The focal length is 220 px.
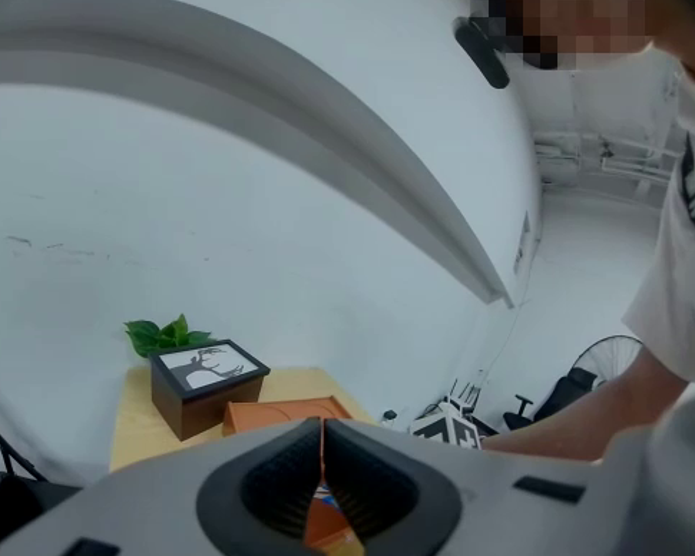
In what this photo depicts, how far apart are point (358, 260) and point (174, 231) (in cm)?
57.2

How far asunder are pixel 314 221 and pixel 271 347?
1.340ft

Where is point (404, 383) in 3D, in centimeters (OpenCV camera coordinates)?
(37.8, 65.7, 125.7)

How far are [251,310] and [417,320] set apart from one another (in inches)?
34.98

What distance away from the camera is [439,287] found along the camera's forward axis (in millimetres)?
1223

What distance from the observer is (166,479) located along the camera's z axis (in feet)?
0.108

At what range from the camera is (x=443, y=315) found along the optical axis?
1.364m

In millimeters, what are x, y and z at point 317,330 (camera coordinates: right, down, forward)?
(-103, 180, 722)

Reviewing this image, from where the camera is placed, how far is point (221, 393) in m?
0.315

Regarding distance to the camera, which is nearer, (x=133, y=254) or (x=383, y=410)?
(x=133, y=254)

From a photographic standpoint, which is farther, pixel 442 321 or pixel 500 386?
pixel 500 386

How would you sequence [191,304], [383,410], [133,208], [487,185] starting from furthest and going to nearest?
[383,410] → [487,185] → [191,304] → [133,208]

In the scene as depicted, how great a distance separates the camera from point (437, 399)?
1811mm

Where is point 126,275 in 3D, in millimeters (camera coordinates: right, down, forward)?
(-487, -25, 344)

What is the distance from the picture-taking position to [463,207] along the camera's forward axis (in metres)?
0.872

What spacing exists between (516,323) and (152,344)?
3337mm

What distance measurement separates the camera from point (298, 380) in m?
0.620

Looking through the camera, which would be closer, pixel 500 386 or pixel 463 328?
pixel 463 328

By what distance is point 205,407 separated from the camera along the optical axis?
287 millimetres

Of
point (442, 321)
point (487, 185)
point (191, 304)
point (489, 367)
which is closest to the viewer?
point (191, 304)

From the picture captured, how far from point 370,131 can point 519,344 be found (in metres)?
2.950

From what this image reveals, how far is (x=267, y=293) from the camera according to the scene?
1.905ft

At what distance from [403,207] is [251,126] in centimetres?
62.3
